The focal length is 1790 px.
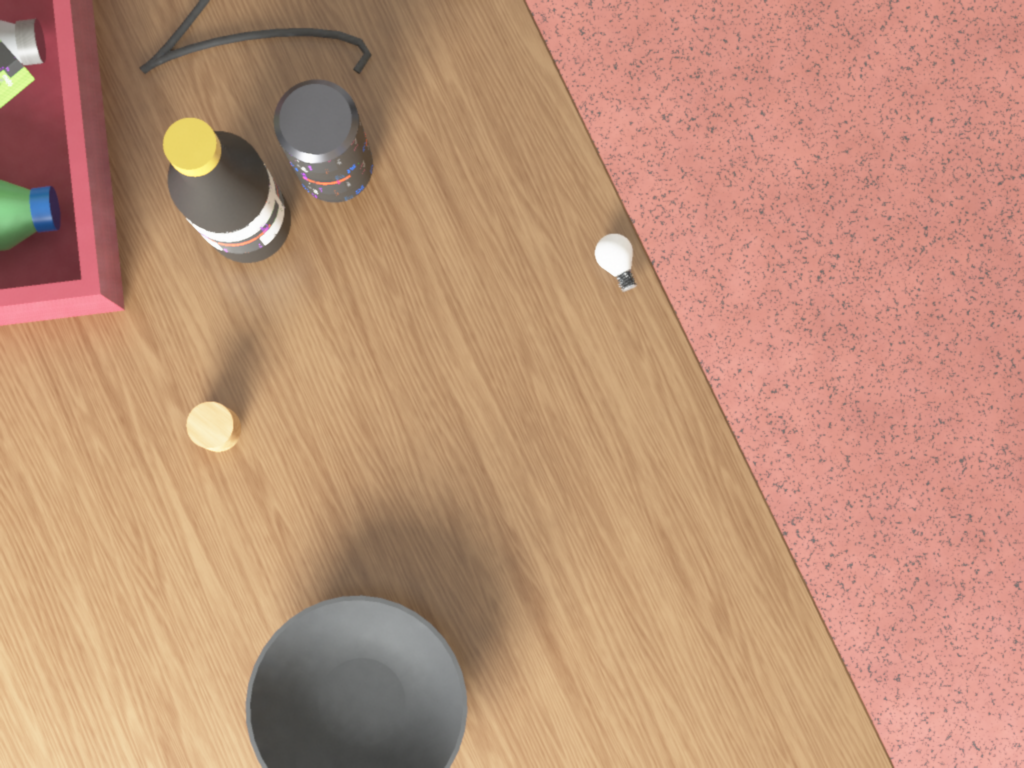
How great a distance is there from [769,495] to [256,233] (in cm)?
86.4

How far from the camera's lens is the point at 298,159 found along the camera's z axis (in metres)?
1.116

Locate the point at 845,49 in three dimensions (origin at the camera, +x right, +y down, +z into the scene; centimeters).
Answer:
(35.7, -35.8, 192.1)

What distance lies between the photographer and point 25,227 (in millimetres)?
1205

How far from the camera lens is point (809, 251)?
1.900 metres

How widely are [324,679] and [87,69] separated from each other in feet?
1.448

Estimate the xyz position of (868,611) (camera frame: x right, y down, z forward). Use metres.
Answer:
(0.370, 0.236, 1.863)

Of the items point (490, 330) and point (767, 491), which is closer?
point (490, 330)

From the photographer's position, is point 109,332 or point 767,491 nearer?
point 109,332

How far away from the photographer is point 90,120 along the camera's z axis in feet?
3.936

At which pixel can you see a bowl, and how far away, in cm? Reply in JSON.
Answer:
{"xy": [356, 690], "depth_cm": 120.8}

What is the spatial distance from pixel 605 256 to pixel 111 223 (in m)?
0.338

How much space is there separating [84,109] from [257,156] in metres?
0.154

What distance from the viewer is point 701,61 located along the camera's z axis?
6.296ft

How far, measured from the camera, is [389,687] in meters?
1.209

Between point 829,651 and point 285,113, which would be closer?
point 285,113

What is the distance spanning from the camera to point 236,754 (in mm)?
1208

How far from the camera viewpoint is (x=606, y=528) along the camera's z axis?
122.4 cm
